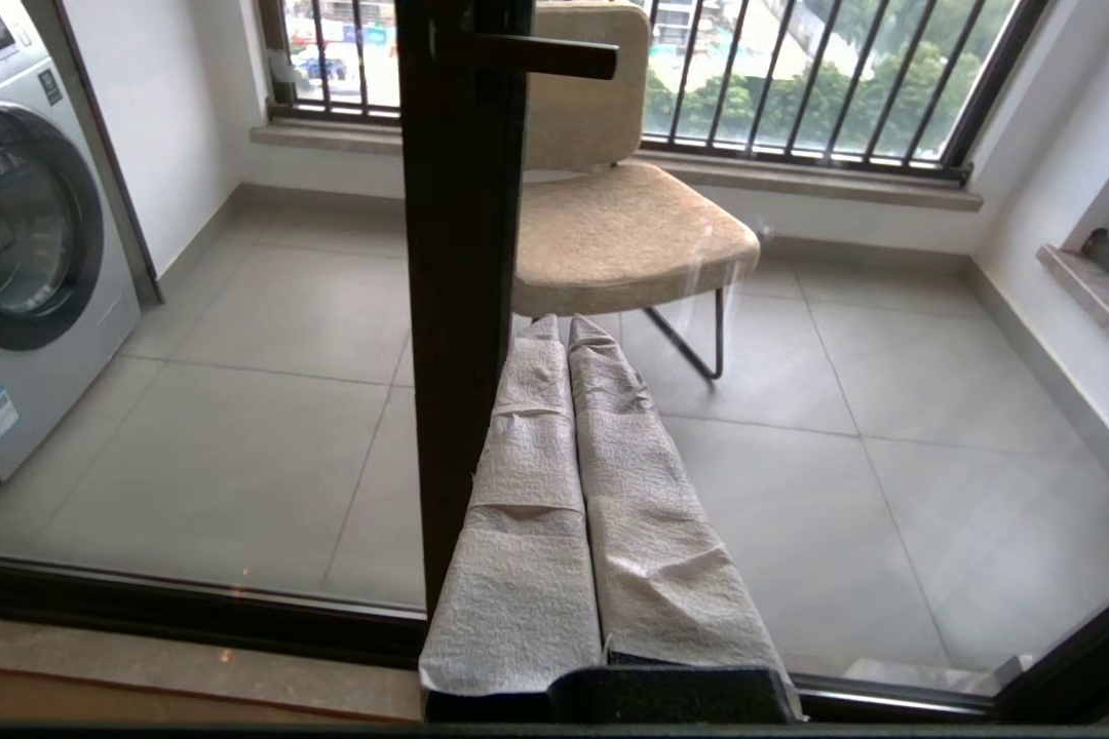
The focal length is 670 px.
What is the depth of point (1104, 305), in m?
1.612
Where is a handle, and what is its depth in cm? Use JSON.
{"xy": [531, 53], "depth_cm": 40.9}
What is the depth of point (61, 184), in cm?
141.4
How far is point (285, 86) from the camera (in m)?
2.197
